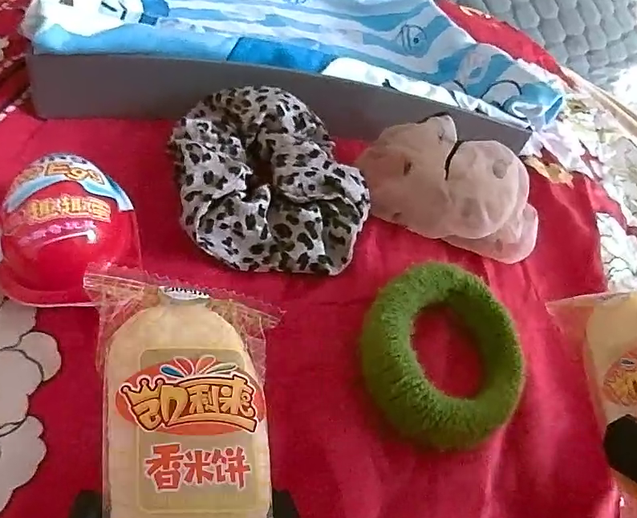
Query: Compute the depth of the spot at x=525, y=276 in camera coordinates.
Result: I'd estimate 24.8 centimetres.
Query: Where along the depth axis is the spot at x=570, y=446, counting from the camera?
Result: I'd say 18.3 centimetres.
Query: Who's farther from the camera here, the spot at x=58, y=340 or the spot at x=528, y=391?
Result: The spot at x=528, y=391, it's more distant.
